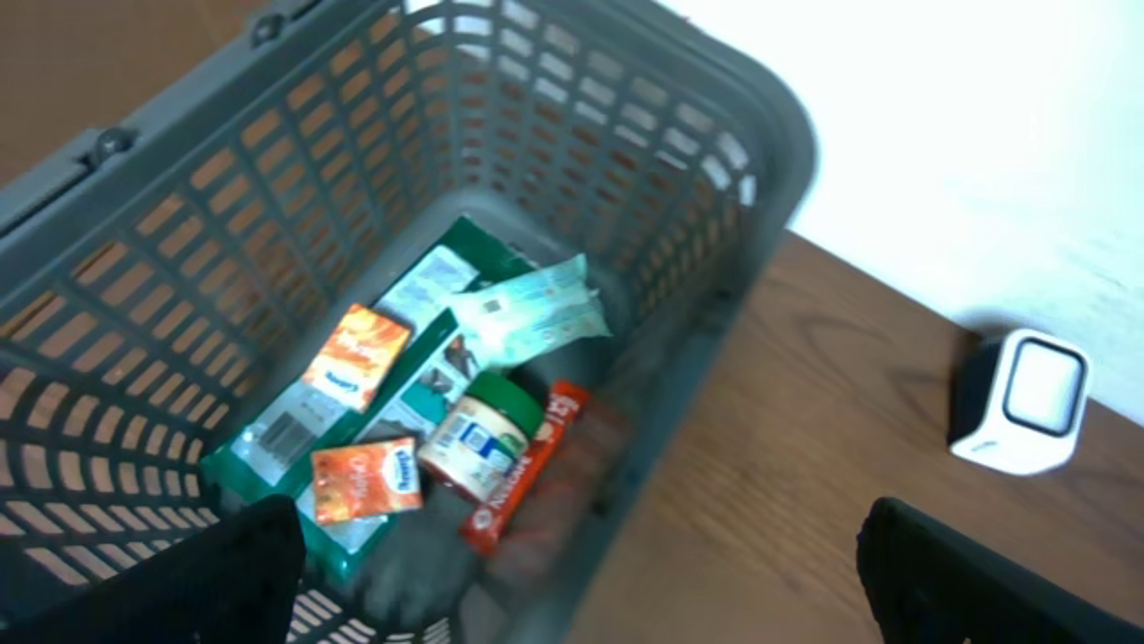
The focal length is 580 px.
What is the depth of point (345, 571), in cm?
43.0
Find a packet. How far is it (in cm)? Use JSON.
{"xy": [483, 528], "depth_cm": 44.9}
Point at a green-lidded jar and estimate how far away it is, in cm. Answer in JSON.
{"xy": [471, 453], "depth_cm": 41.8}
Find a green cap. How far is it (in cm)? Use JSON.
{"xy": [494, 390], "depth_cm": 44.1}
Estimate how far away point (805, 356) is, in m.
0.60
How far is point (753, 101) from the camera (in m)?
0.35
